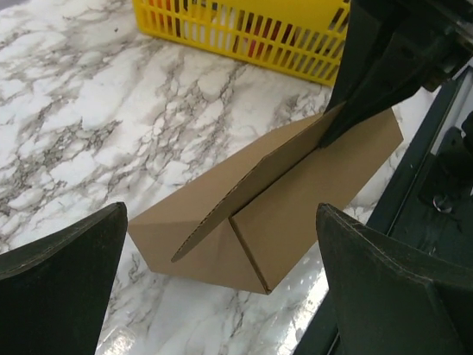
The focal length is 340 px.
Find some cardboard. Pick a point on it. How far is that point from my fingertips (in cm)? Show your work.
Where the fingertips would meet: pixel (220, 211), depth ≈ 14.9 cm
Cardboard: pixel (236, 228), depth ≈ 21.6 cm
Forward = object depth - fingertip depth = 21.6 - 14.9 = 6.7 cm
Right of the fingertips ≈ 0.8 cm
Down from the fingertips ≈ 2.0 cm
Distance = √(forward² + right² + down²) = √(6.7² + 0.8² + 2.0²) = 7.0 cm
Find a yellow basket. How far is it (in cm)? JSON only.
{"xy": [269, 12], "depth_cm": 51.5}
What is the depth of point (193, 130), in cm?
52.2
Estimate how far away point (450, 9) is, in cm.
15.5
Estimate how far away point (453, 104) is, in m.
0.672
